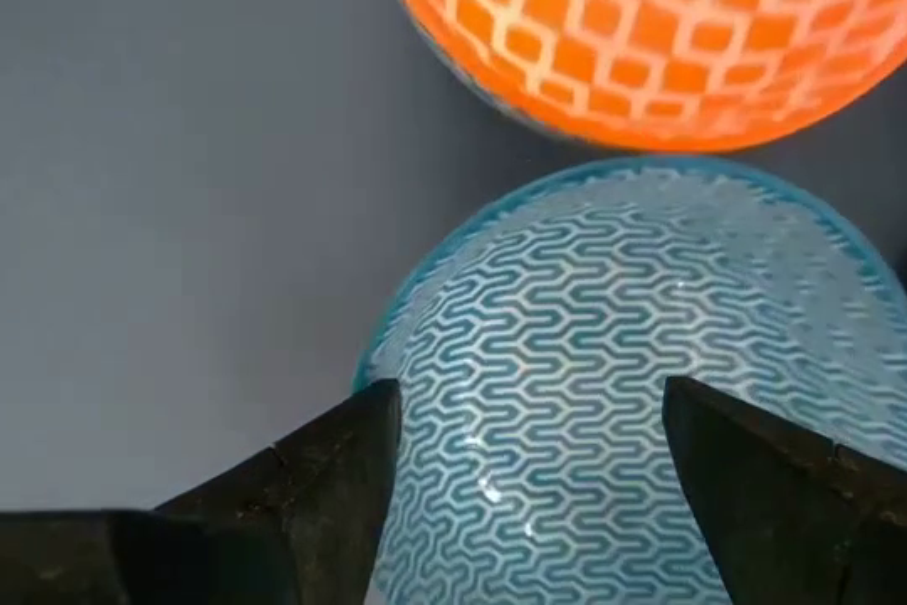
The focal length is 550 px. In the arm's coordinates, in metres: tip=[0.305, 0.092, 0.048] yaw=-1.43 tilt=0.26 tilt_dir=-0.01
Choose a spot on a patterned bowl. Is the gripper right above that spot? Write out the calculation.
Patterned bowl: pixel (642, 74)
Going straight down, the gripper lands at: (509, 357)
Offset right in the picture ~ 0.015 m
Offset up in the picture ~ 0.058 m
Picture right, in the arm's axes = (cos(yaw), sin(yaw)) = (cos(-1.43), sin(-1.43)) = (0.140, -0.990)
Picture up, in the arm's axes = (-sin(yaw), cos(yaw)) = (0.990, 0.140)
Move = offset right * picture right + offset up * picture up = 0.015 * (0.140, -0.990) + 0.058 * (0.990, 0.140) = (0.060, -0.007) m
New position = tip + move = (0.305, 0.092) + (0.060, -0.007) = (0.365, 0.085) m
Length of the move = sqrt(0.060**2 + (-0.007)**2) = 0.060 m
Lined up (within 0.02 m)? 0.060 >= 0.02, so no
